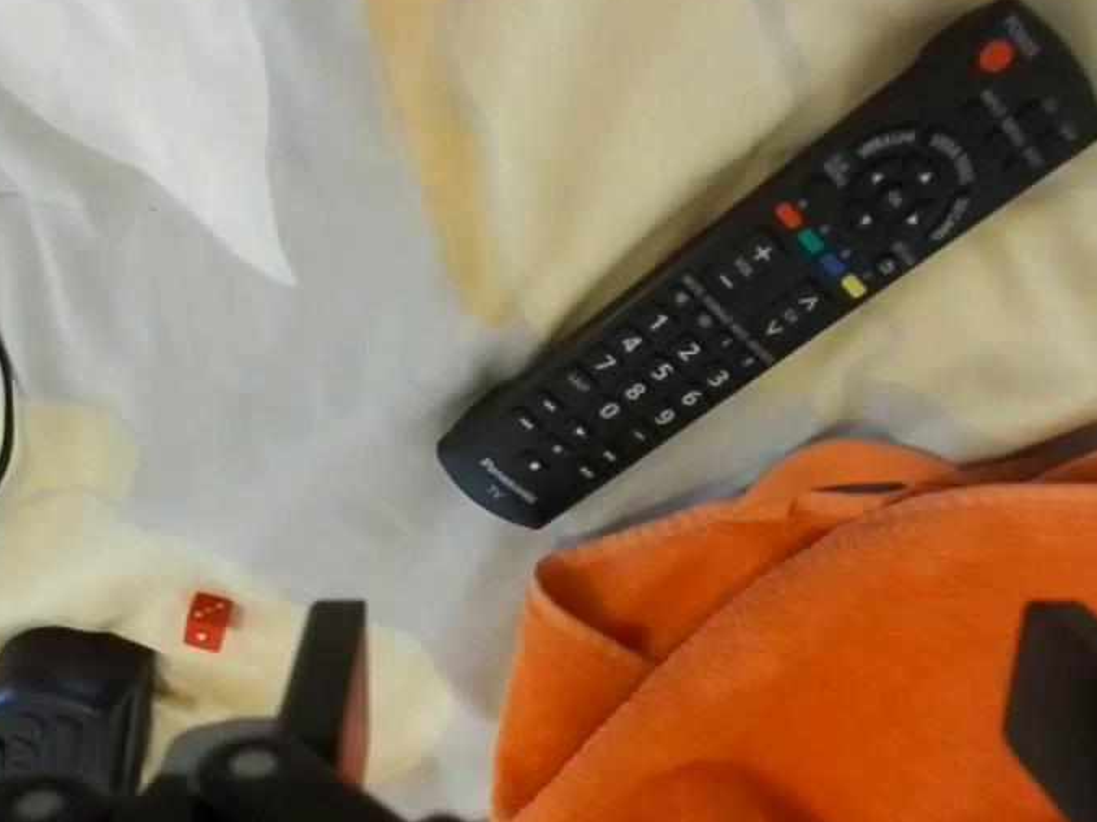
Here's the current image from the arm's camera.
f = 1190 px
**To crop the small red die at pixel <207, 621> out of the photo while keeping the remote control at pixel <772, 257>, which edge should you trim from: top or bottom?**
bottom

**In a pixel editor, which arrow, left or right, would you hold to drag a marker placed on the remote control at pixel <772, 257> over to the black adapter at pixel <65, 707>?**
left

**Would the left-right distance between the black adapter at pixel <65, 707> and the remote control at pixel <772, 257> start shrinking if the black adapter at pixel <65, 707> rolled toward the right of the picture?**
yes

**If air were blown at the small red die at pixel <207, 621> from the outside inward toward the photo's middle, which way would the small red die at pixel <207, 621> be pushed, left or right?**
right

**When handing tools across in bottom-to-top image order, which of the small red die at pixel <207, 621> or the remote control at pixel <772, 257> passes over first?**
the small red die

